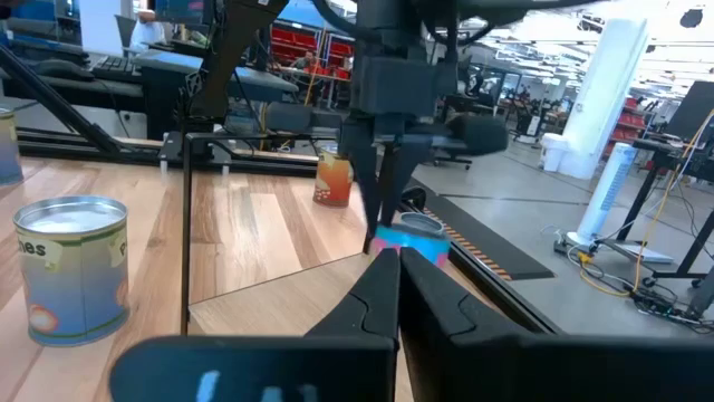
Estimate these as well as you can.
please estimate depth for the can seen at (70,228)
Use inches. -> 10.2 inches
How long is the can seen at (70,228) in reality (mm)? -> 117 millimetres
